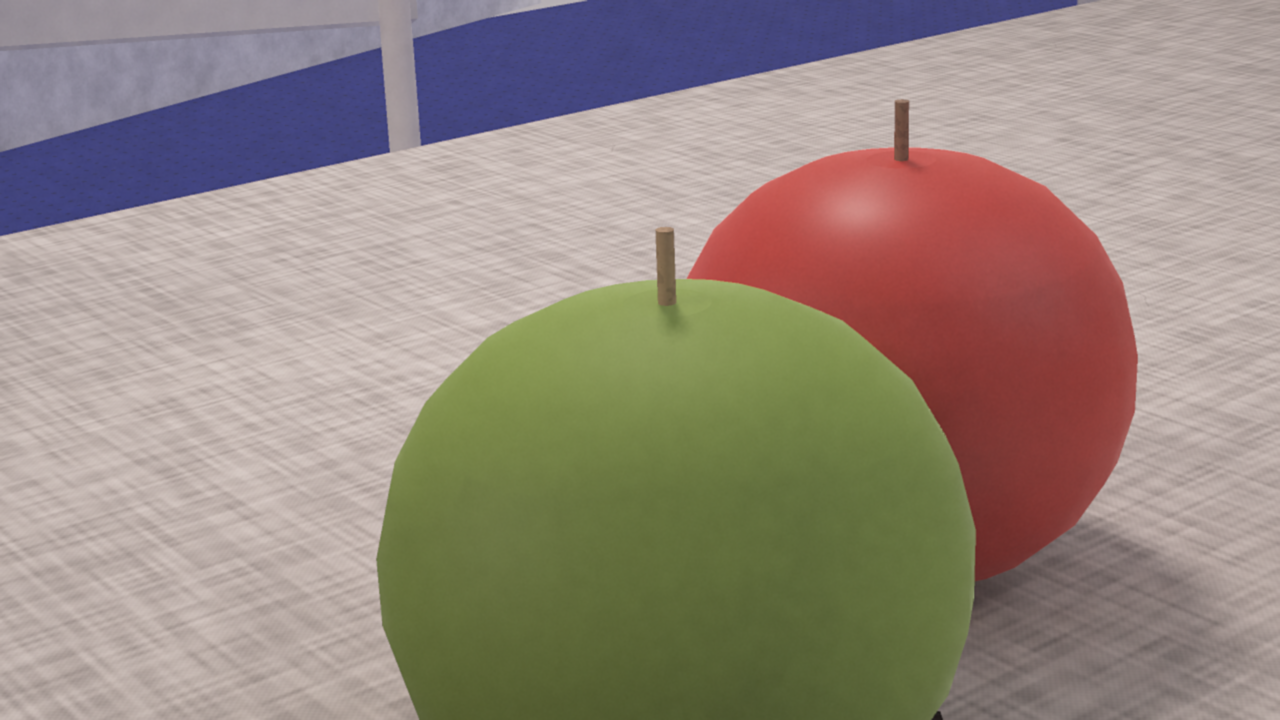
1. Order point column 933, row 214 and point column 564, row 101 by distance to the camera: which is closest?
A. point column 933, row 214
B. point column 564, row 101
A. point column 933, row 214
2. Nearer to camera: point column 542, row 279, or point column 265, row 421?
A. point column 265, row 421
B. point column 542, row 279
A. point column 265, row 421
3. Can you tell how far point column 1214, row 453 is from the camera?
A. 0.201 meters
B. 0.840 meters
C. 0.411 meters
C. 0.411 meters
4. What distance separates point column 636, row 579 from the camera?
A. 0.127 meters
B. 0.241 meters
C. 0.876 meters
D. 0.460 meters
B. 0.241 meters
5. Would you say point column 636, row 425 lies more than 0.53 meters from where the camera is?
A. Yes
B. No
B. No
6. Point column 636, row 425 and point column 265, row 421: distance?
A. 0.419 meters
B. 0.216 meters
B. 0.216 meters
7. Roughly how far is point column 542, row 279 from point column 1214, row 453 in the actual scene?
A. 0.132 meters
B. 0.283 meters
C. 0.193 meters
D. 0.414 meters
C. 0.193 meters
